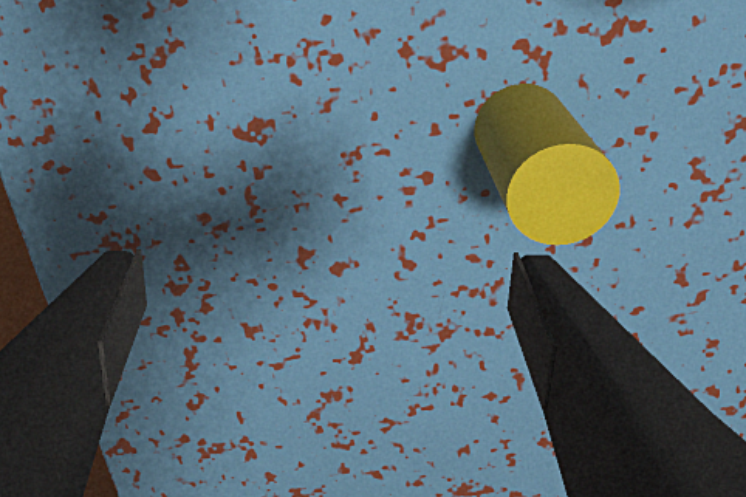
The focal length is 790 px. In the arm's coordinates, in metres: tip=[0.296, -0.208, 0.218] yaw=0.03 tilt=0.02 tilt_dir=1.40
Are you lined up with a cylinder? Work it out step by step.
Cylinder: at (545, 166)
Spot straight below the gripper: (327, 3)
Error right in the picture ≈ 0.077 m
Error up in the picture ≈ -0.042 m
Picture right, in the arm's axes = (cos(yaw), sin(yaw)) = (cos(0.03), sin(0.03)) = (1.000, 0.030)
Picture up, in the arm's axes = (-sin(yaw), cos(yaw)) = (-0.030, 1.000)
Move = error right × picture right + error up × picture up = 0.077 × (1.000, 0.030) + (-0.042) × (-0.030, 1.000) = (0.078, -0.040) m
Target = tip + move = (0.296, -0.208) + (0.078, -0.040) = (0.374, -0.248) m
Distance to move = √(0.078² + (-0.040)²) = 0.088 m
Lined up (within 0.02 m)? 0.088 ≥ 0.02, so no
